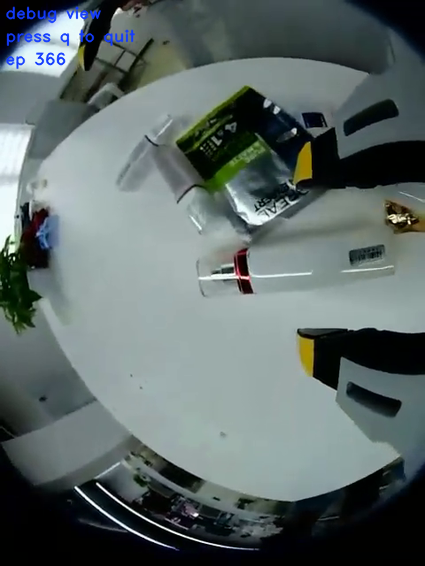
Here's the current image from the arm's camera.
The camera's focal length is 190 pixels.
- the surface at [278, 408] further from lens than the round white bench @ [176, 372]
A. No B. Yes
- A. No
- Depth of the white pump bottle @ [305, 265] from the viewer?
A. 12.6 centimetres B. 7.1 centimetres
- A. 12.6 centimetres
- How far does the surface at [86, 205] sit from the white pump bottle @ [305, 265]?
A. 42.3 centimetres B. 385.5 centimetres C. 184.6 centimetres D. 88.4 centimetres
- A. 42.3 centimetres
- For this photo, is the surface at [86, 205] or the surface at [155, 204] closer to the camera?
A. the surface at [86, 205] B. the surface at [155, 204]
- B. the surface at [155, 204]
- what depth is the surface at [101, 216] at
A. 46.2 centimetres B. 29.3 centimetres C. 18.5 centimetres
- B. 29.3 centimetres
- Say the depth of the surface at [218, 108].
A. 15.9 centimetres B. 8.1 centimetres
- A. 15.9 centimetres
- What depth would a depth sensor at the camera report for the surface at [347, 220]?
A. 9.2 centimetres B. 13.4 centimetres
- B. 13.4 centimetres
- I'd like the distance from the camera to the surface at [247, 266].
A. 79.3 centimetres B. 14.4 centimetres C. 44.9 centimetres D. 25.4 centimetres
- B. 14.4 centimetres
